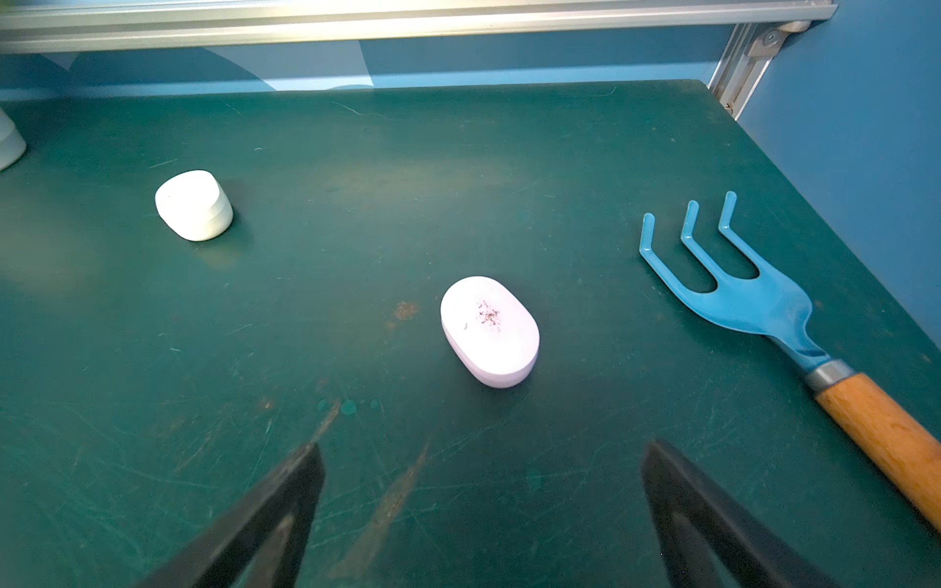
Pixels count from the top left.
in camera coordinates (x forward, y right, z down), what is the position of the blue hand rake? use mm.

(194, 155, 15)

